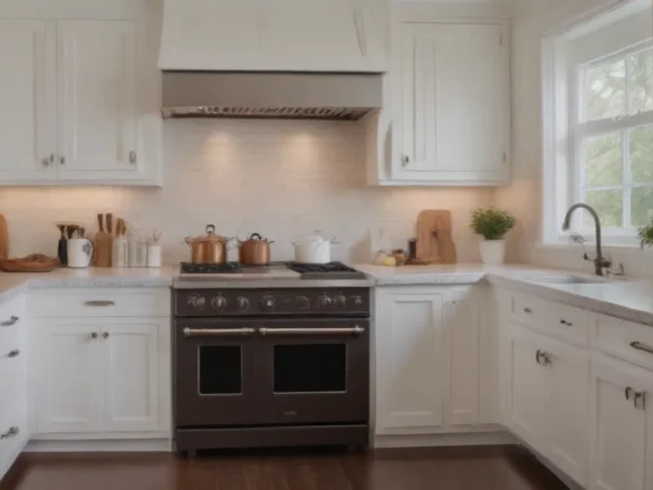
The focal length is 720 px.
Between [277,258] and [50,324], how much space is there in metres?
1.38

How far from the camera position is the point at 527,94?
4.02 meters

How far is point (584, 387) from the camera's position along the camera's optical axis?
2739 mm

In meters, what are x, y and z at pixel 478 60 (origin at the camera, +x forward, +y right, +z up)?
(4.09, 0.85, 1.03)

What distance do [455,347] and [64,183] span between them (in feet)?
7.25

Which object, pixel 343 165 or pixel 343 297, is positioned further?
pixel 343 165

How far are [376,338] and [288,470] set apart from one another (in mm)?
759

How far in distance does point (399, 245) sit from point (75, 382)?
2.00 meters

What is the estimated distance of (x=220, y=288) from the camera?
3.47 m

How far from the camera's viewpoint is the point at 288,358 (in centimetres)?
355

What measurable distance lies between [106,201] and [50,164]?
455 millimetres

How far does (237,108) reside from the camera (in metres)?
3.86

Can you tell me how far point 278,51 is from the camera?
3.70 meters

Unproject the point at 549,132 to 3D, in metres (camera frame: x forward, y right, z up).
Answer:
(3.91, 1.18, 0.60)

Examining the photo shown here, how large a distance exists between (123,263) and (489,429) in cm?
215

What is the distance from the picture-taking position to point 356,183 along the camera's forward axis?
4324 mm

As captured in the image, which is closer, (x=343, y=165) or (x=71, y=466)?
(x=71, y=466)

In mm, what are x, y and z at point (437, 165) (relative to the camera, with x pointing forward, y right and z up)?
(4065, 614, 441)

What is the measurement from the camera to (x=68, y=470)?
3300 mm

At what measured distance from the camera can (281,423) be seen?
355 cm
